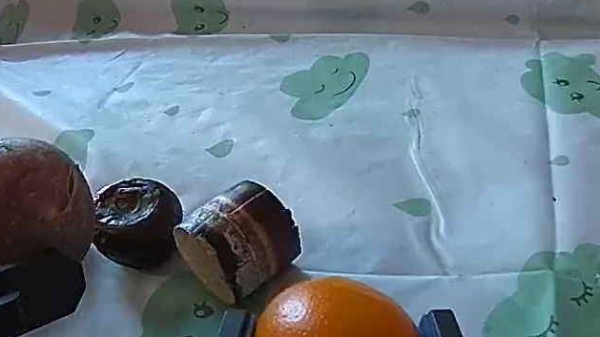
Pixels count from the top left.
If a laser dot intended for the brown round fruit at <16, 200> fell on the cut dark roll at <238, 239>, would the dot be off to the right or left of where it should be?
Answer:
Right.
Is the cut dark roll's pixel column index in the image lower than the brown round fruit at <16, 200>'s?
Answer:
No.
